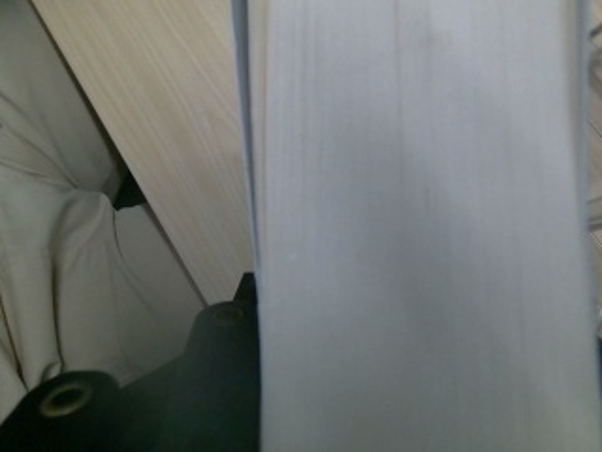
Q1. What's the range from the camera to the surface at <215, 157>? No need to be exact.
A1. around 31 cm

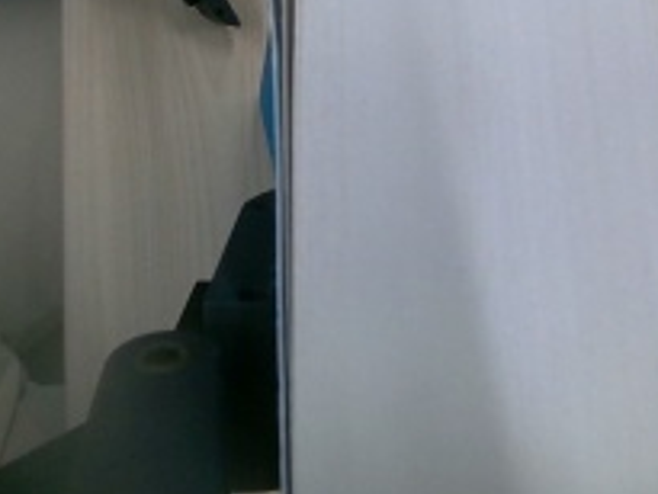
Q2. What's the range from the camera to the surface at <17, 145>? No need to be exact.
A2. around 37 cm

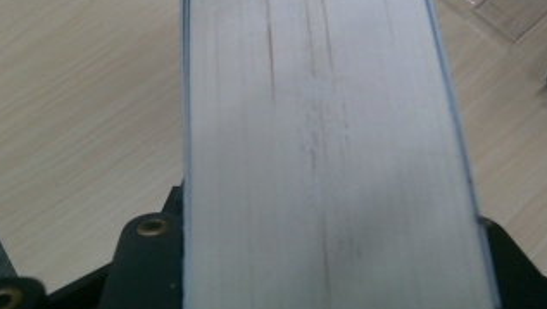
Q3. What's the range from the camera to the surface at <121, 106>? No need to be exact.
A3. around 31 cm

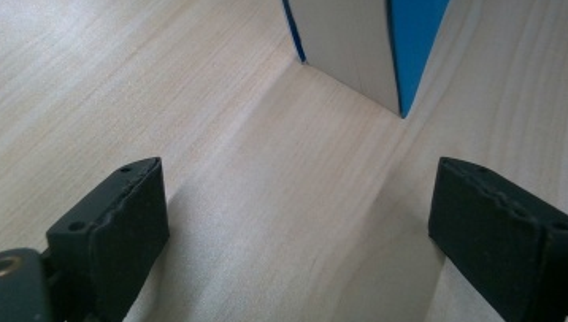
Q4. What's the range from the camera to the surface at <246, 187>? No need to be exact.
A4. around 11 cm

